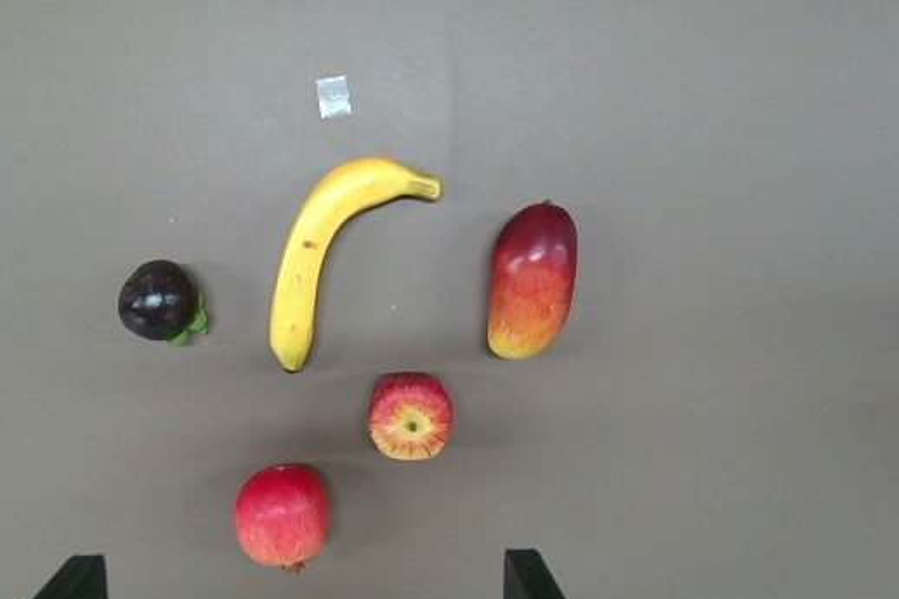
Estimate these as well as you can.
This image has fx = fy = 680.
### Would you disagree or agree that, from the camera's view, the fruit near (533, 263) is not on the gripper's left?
agree

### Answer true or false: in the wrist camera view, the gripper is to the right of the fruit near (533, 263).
false

